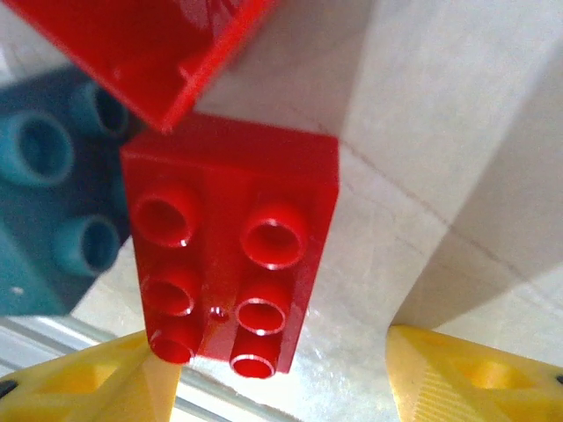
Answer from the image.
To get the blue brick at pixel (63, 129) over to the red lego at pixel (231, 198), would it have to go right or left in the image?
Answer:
Right.
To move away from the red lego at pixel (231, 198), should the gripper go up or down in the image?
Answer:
Down.
